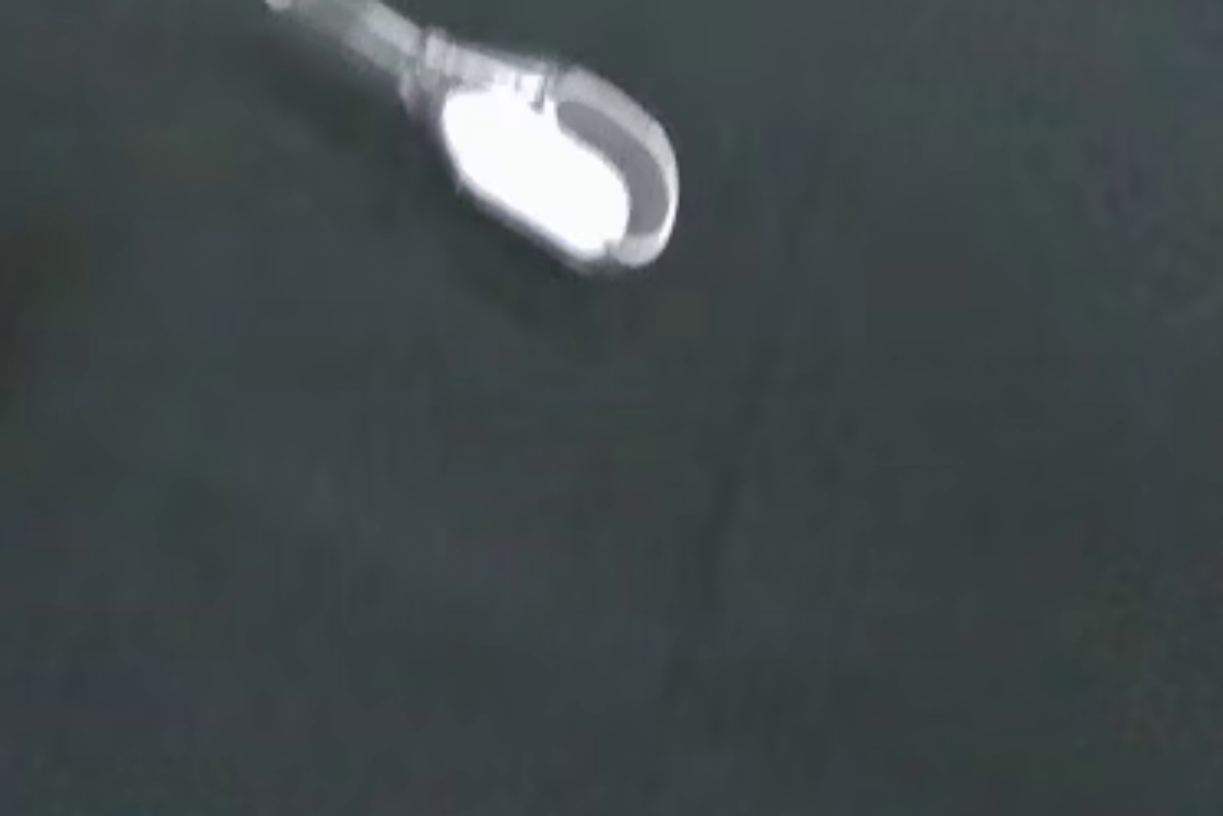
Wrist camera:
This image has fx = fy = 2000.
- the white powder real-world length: 51 millimeters
